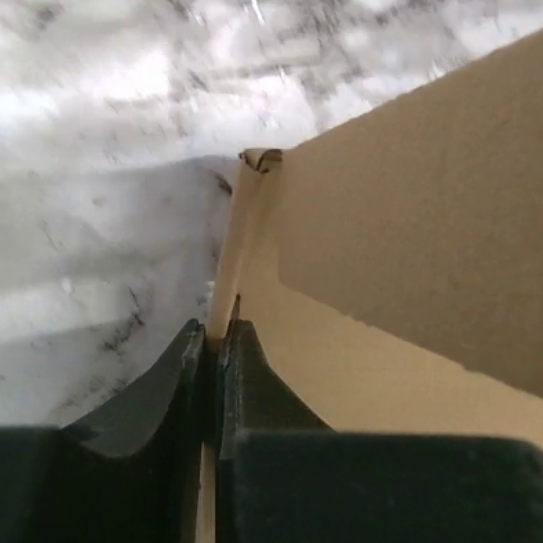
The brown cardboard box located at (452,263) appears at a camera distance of 6.9 cm.
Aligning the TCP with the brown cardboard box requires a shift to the right.
